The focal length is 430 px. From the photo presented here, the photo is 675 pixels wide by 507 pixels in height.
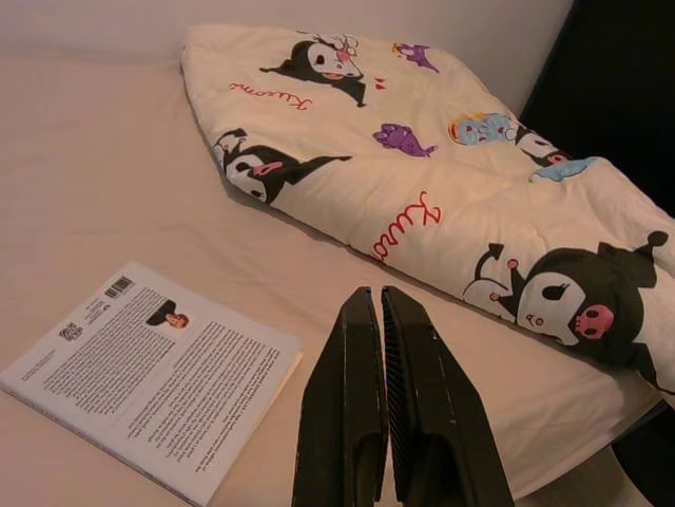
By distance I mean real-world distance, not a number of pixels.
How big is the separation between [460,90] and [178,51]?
1.970ft

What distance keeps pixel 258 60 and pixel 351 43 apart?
231 millimetres

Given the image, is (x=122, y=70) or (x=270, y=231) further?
(x=122, y=70)

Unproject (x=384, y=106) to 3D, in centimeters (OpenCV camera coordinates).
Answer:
(8.2, -27.1, 81.4)

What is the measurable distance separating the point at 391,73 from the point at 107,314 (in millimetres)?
755

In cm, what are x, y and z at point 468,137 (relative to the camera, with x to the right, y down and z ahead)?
(23.5, -20.4, 78.9)

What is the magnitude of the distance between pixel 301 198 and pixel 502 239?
0.249 metres

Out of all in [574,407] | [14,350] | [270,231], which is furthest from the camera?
[270,231]

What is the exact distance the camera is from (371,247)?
0.537 metres

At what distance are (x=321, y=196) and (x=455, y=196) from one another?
0.551ft

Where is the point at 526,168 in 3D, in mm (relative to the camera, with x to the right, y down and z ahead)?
(316, -136, 727)

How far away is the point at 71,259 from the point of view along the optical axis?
1.497ft

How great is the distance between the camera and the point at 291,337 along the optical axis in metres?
0.396

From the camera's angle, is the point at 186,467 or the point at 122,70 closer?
the point at 186,467

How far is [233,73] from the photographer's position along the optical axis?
79.2 centimetres

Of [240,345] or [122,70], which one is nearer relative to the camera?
[240,345]

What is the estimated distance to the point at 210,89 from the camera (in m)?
0.751

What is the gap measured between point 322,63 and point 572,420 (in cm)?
76.6

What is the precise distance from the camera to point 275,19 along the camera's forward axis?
912mm

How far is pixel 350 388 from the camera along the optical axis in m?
0.072

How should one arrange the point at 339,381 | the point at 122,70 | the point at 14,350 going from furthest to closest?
the point at 122,70 → the point at 14,350 → the point at 339,381

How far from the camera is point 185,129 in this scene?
703 mm

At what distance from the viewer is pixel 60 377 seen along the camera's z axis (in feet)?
1.128
